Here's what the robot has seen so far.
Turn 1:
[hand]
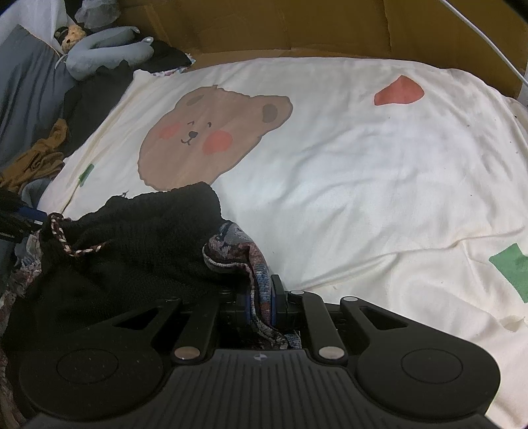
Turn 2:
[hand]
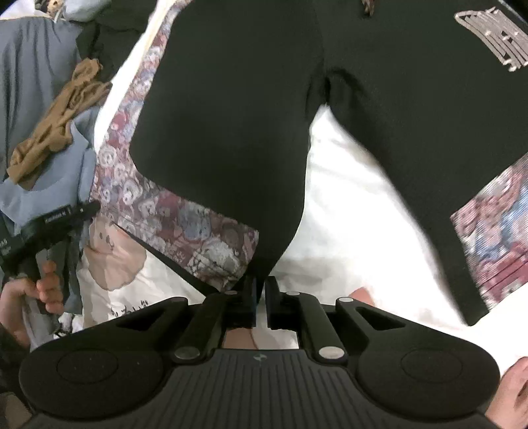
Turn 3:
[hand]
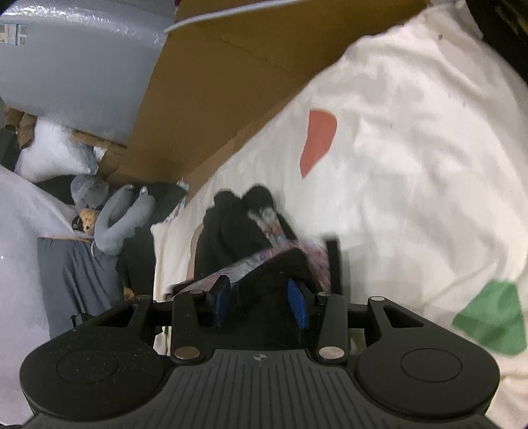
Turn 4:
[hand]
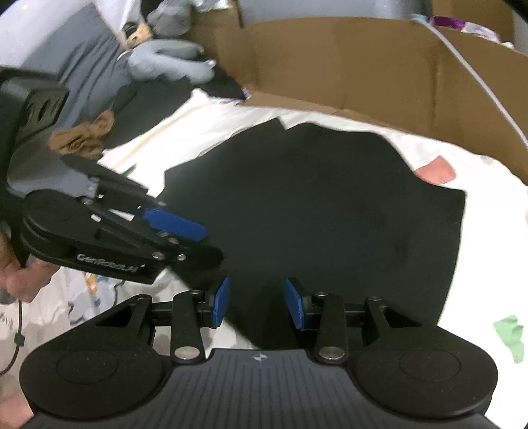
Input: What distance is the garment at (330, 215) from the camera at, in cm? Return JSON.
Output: {"estimate_cm": 23.2}
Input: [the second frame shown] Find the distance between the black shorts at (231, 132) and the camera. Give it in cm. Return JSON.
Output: {"estimate_cm": 19.6}
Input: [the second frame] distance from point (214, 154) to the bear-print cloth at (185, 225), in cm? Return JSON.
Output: {"estimate_cm": 6.9}
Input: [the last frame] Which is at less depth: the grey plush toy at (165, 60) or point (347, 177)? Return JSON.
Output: {"estimate": "point (347, 177)"}
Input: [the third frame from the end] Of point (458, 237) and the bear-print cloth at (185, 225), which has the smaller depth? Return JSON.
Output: {"estimate": "point (458, 237)"}
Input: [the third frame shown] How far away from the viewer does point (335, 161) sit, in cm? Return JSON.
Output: {"estimate_cm": 22.5}
